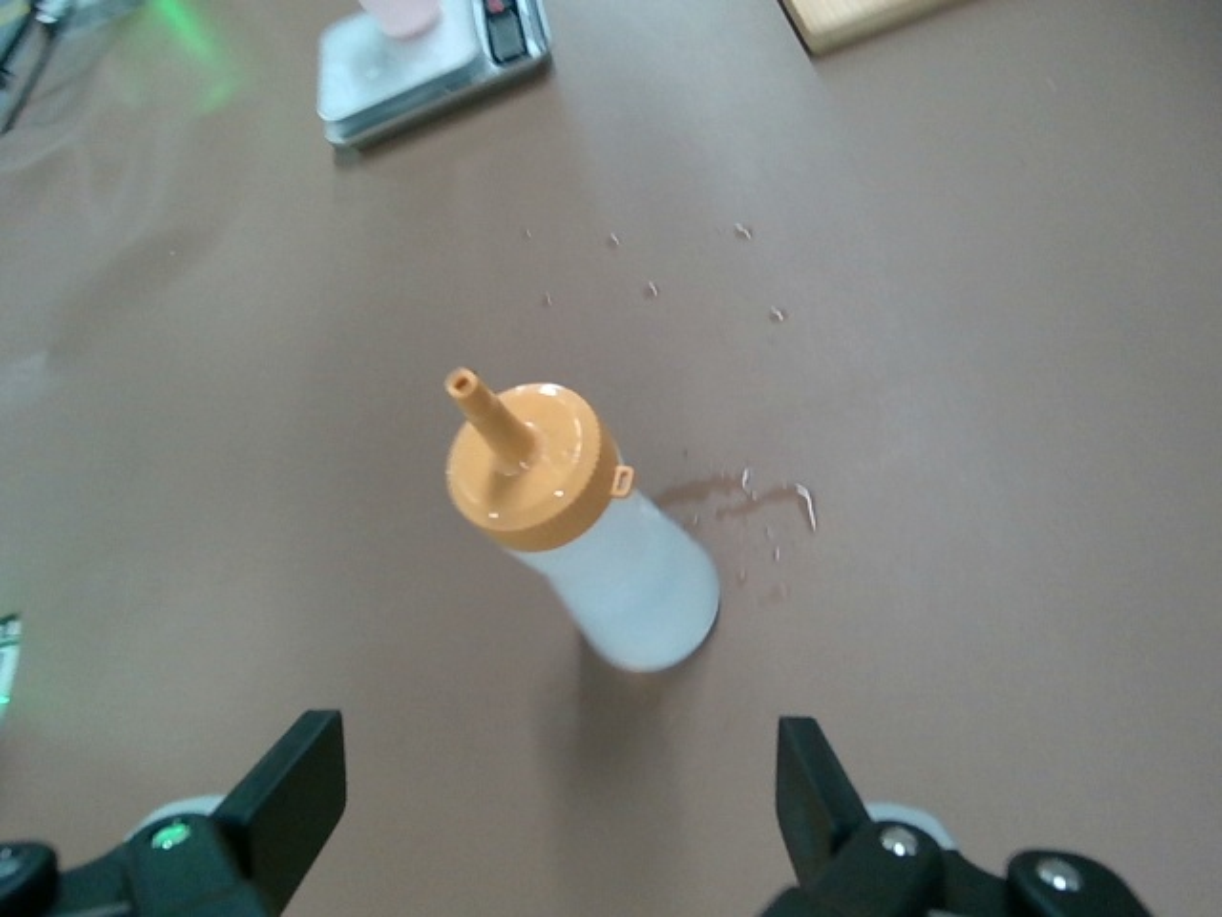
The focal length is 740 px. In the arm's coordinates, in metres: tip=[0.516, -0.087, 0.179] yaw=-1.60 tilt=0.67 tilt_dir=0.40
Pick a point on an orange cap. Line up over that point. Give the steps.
Orange cap: pixel (537, 472)
Going straight down, the gripper lands at: (718, 784)
Offset right in the picture ≈ -0.018 m
Offset up in the picture ≈ 0.076 m
Picture right, in the arm's axes = (cos(yaw), sin(yaw)) = (cos(-1.60), sin(-1.60)) = (-0.029, -1.000)
Picture up, in the arm's axes = (-sin(yaw), cos(yaw)) = (1.000, -0.029)
Move = offset right * picture right + offset up * picture up = -0.018 * (-0.029, -1.000) + 0.076 * (1.000, -0.029) = (0.077, 0.016) m
New position = tip + move = (0.516, -0.087) + (0.077, 0.016) = (0.593, -0.071) m
Distance to move = sqrt(0.077^2 + 0.016^2) = 0.079 m
Already lined up (within 0.02 m)? 0.079 >= 0.02, so no
